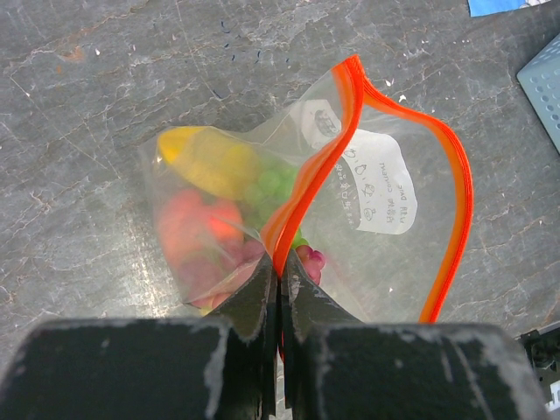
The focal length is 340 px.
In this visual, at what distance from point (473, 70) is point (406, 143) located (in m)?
0.140

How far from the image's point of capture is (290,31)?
368 mm

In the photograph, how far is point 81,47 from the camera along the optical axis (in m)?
0.316

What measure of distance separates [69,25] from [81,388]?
0.384m

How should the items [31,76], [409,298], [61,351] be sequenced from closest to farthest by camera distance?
[61,351]
[31,76]
[409,298]

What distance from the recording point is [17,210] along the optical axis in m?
0.308

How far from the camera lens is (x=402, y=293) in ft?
1.384

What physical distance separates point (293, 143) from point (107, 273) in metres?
0.230

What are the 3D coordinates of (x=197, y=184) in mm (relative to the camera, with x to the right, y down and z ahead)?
(-89, -26, 345)

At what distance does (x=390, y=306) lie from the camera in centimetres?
41.8

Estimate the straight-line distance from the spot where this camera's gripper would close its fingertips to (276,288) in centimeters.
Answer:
4.6

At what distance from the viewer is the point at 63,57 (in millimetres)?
312

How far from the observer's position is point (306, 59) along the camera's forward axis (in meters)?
0.374

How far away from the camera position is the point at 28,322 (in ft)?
1.031

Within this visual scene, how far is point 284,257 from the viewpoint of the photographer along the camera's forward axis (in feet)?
0.418

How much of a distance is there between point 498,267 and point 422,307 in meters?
0.129

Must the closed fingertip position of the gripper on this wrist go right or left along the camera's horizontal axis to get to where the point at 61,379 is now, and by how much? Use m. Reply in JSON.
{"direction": "left", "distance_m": 0.018}

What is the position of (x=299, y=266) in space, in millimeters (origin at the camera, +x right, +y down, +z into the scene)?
(5, 20, 118)

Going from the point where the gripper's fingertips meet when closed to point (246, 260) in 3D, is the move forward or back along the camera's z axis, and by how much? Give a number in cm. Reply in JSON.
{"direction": "forward", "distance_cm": 21.2}

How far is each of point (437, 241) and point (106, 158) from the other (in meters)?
0.391

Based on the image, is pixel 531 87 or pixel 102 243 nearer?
pixel 102 243

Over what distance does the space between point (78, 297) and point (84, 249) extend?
4.6 cm

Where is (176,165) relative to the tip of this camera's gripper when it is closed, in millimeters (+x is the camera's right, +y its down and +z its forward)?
(-106, -63, 191)

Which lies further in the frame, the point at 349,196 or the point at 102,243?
the point at 349,196

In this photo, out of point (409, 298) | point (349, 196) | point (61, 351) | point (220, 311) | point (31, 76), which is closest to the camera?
point (61, 351)

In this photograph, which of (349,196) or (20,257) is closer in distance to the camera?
(20,257)

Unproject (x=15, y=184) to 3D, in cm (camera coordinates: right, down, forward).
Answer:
(-24.5, -2.3, 30.6)
